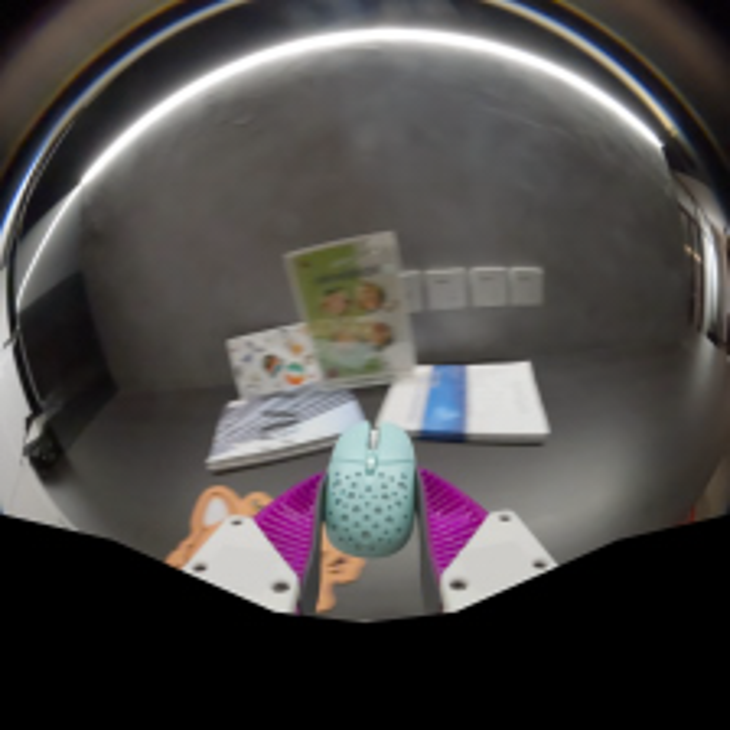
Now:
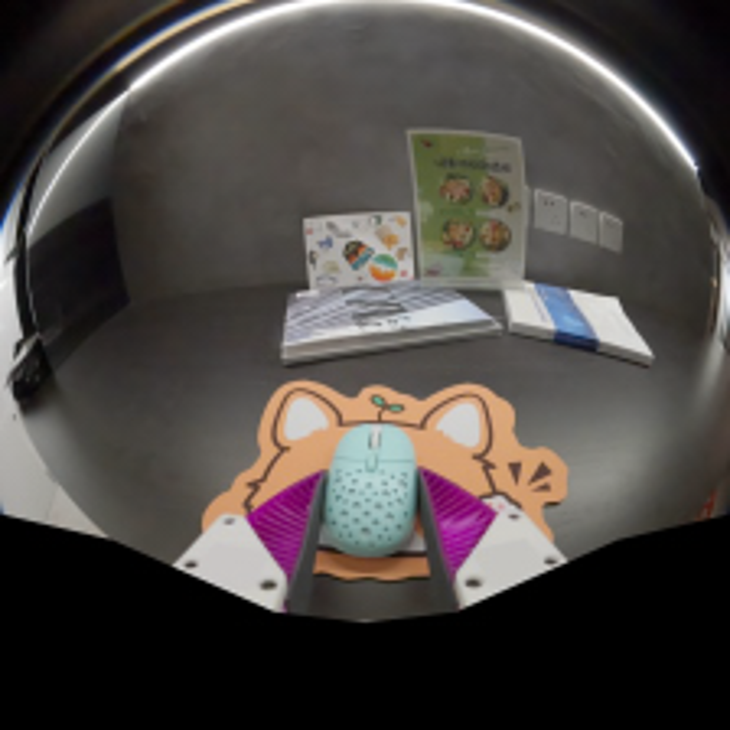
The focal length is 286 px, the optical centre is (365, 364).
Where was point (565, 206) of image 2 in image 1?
[463, 278]
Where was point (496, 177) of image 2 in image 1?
[370, 281]
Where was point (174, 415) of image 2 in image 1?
[152, 504]
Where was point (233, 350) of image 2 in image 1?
[185, 457]
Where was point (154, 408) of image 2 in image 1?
[141, 498]
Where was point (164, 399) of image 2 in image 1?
[146, 492]
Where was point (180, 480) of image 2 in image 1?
[157, 542]
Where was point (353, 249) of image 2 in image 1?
[268, 361]
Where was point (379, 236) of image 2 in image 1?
[288, 346]
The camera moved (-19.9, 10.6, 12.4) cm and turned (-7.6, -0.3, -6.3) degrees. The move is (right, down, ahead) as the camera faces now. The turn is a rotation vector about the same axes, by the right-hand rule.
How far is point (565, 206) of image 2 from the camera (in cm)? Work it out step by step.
Match in image 1: (463, 278)
Lens distortion: too large to triangulate
Depth by eye ≈ 43.3 cm
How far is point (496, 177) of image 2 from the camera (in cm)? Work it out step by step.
Match in image 1: (370, 281)
Lens distortion: too large to triangulate
Depth by eye ≈ 38.4 cm
